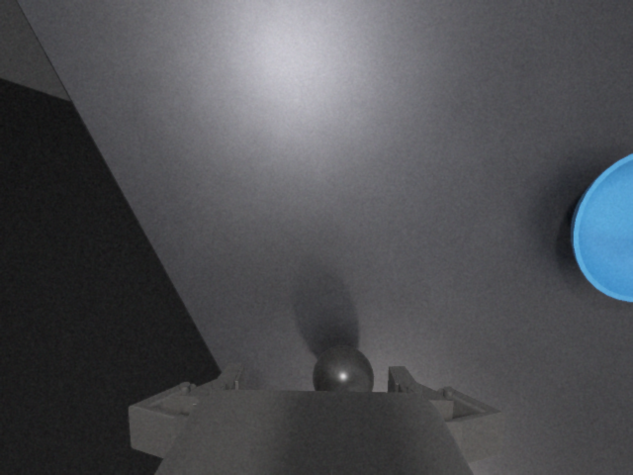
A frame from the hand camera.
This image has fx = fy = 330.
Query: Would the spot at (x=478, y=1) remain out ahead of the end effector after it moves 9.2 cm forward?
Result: no
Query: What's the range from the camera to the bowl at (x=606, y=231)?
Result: 21.9 cm
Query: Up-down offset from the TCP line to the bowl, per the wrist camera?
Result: up by 7.2 cm
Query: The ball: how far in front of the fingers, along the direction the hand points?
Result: 2.3 cm
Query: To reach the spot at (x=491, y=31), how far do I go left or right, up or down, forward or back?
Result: right by 10.5 cm; up by 19.4 cm; forward by 5.5 cm
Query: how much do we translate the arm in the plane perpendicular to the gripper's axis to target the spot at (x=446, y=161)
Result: right by 8.3 cm; up by 11.7 cm
